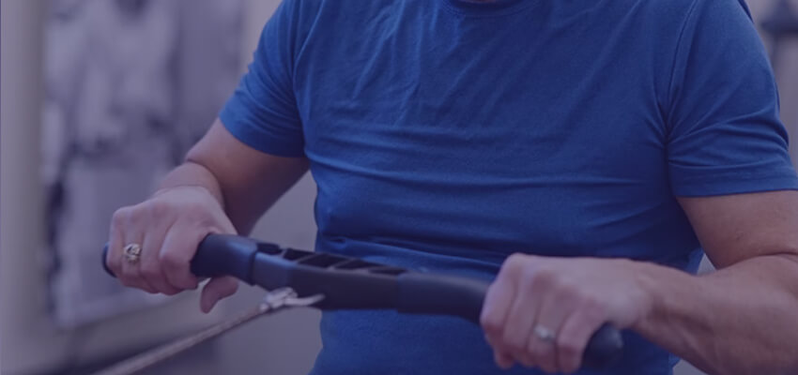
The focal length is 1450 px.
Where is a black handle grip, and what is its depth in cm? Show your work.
Pixel: (361, 283)
Edges: (106, 246), (621, 339)
Size in the image = √((621 - 106)² + (339 - 246)²) = 523 px
Physical size ≈ 47.0 cm
Distance = focal length × physical size / size in the image = 1450 × 47.0 / 523 = 130.3 cm
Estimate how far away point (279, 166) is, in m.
1.799
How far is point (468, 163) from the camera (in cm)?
158.4
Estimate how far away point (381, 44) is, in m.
1.689
